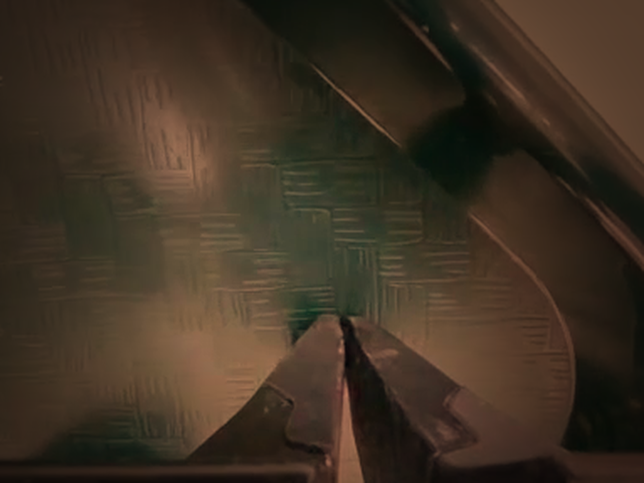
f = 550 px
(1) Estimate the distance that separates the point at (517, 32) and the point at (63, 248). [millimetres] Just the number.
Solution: 87
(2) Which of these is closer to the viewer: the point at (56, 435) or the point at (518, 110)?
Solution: point at (518, 110)
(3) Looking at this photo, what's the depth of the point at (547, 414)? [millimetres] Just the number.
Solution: 113
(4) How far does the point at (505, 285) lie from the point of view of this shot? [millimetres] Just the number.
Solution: 105
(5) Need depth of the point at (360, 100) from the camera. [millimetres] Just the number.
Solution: 94
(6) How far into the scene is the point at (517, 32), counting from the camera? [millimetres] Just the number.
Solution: 88
